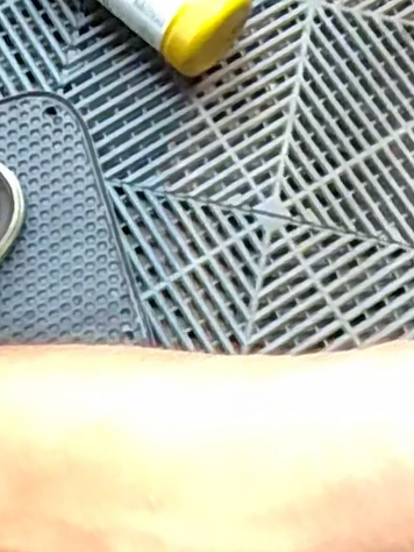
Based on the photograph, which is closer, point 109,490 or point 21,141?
point 109,490

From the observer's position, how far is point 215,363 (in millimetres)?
252

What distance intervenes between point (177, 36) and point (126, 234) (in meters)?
0.164

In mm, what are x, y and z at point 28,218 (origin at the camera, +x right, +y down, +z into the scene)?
(-143, -46, 597)

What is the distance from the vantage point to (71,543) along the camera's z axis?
24.4cm

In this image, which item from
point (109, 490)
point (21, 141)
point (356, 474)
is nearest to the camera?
point (356, 474)

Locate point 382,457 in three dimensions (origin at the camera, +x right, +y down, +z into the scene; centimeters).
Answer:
(4.7, 4.7, 21.1)

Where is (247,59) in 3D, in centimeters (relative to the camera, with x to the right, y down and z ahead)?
(3.5, -18.5, 62.8)

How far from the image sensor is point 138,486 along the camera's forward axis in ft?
0.773

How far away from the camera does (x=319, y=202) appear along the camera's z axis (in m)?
0.617

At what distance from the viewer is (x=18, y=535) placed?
0.823 feet

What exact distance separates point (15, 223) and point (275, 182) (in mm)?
211

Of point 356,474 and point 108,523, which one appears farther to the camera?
point 108,523

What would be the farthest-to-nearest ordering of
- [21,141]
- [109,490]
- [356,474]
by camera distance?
[21,141] → [109,490] → [356,474]

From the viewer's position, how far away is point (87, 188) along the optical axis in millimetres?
604

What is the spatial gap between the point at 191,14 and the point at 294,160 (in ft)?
0.493

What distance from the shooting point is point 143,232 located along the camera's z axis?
614 mm

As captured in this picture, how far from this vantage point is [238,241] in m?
0.615

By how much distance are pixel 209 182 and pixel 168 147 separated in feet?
0.148

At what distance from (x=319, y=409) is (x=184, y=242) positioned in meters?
0.398

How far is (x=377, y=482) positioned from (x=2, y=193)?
1.405ft

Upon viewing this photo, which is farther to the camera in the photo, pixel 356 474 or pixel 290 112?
pixel 290 112

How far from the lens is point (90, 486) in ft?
0.783
